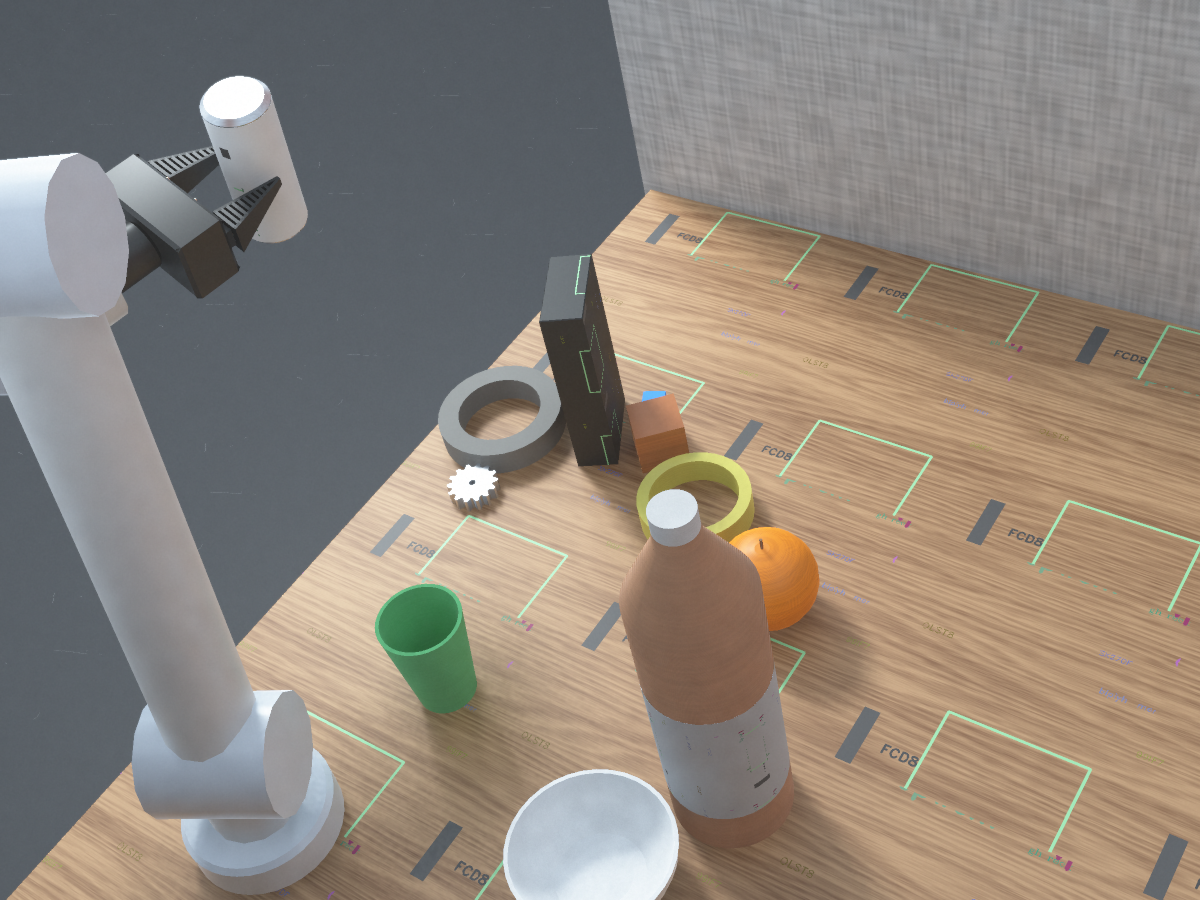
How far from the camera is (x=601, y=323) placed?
4.292 feet

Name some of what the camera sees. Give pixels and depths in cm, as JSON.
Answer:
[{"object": "box", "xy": [583, 359], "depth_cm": 126.0}, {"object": "gear", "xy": [473, 487], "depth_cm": 134.4}]

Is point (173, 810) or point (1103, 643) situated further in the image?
point (1103, 643)

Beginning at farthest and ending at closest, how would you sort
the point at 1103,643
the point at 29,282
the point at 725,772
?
the point at 1103,643, the point at 725,772, the point at 29,282

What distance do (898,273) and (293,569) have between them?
132.7 centimetres

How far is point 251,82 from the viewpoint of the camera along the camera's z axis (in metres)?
1.14

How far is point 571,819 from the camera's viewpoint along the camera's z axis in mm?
1096

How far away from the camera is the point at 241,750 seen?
103.7 cm

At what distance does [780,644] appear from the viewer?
1187 millimetres

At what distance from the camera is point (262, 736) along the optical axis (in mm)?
1037

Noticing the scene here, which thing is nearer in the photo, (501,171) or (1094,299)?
(1094,299)

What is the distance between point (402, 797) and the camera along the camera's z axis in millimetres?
1152

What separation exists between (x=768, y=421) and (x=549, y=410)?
195 millimetres

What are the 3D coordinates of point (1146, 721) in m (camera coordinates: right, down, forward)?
(0.386, 0.192, 1.086)

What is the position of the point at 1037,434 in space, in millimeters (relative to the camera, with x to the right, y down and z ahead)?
(366, -13, 1288)

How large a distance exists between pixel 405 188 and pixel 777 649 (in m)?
2.15

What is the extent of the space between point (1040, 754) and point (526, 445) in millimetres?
510

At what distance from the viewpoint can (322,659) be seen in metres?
1.26
